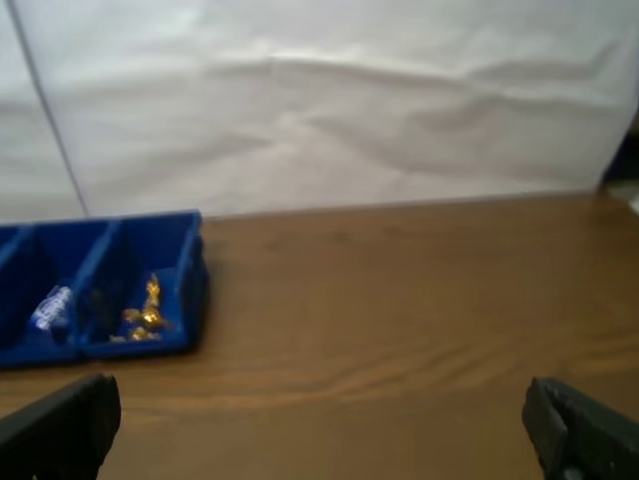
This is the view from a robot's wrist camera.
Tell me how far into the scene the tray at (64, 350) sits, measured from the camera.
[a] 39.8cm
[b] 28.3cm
a
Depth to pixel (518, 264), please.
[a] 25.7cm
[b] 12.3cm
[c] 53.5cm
c
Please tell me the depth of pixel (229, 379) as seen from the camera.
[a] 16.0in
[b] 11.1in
a
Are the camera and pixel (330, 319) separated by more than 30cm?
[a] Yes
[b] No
a
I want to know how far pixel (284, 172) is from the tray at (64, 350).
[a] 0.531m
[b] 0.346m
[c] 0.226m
b
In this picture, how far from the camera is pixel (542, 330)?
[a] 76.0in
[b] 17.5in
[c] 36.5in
b
